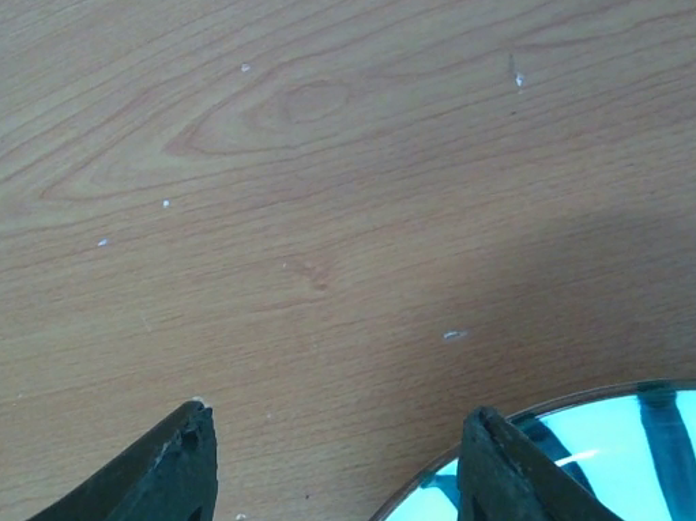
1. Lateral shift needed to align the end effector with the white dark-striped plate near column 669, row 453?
3.2in right
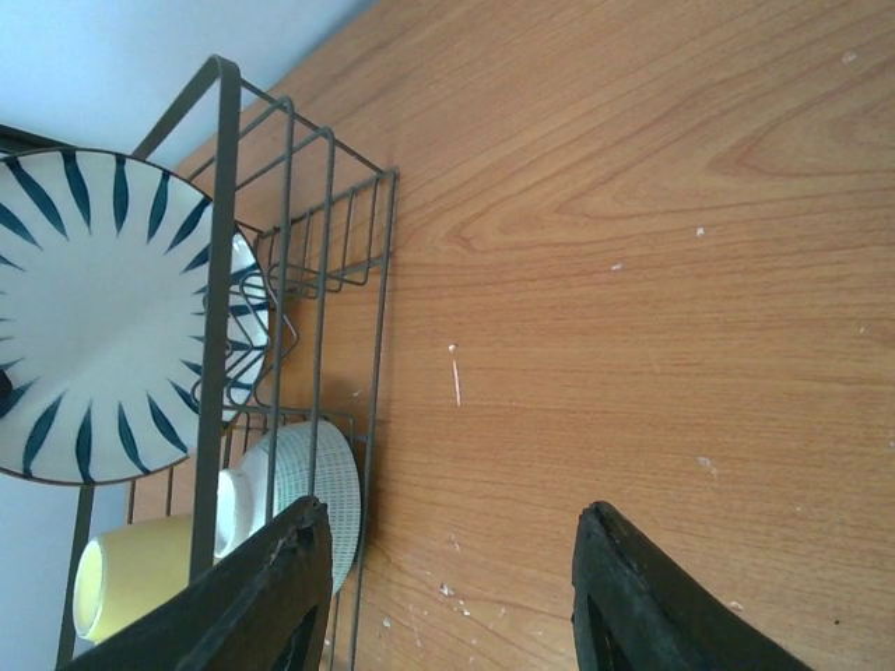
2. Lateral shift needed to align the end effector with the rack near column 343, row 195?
3.2in left
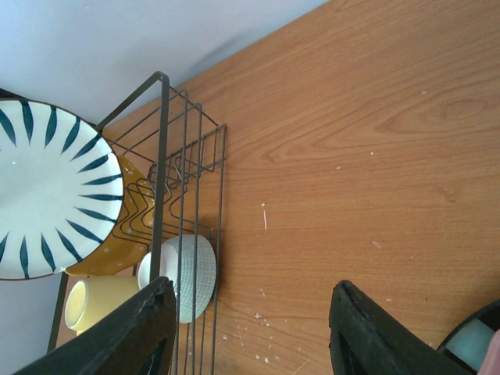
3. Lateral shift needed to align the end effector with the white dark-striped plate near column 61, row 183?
9.3in left
